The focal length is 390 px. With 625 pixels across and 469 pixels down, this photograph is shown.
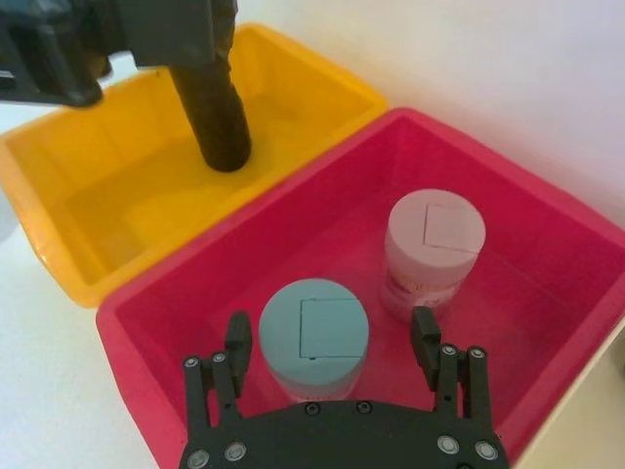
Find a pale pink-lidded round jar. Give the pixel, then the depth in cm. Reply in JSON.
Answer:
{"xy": [436, 235], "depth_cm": 19.8}

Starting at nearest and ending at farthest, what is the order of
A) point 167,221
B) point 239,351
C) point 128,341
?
point 239,351, point 128,341, point 167,221

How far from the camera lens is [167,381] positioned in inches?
7.62

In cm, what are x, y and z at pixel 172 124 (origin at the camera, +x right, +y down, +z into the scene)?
(-13.0, -10.1, 35.6)

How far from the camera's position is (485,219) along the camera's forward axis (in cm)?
26.8

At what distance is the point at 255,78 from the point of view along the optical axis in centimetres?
38.9

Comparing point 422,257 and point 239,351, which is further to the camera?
point 422,257

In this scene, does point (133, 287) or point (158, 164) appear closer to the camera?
point (133, 287)

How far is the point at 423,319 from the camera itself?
0.162 meters

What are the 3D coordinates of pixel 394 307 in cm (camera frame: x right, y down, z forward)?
(5.2, 4.7, 24.7)

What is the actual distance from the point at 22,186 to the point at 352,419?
0.260 meters

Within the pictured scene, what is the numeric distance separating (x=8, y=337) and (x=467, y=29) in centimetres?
38.2

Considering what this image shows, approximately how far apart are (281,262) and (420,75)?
187 millimetres

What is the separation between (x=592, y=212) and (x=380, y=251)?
13.3 cm

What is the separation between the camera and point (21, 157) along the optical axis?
11.00 inches

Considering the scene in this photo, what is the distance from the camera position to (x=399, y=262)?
0.664 ft

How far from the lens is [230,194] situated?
326 mm

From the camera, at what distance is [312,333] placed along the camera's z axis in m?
0.170

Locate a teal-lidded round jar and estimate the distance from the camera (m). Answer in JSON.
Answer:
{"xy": [314, 332], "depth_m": 0.170}
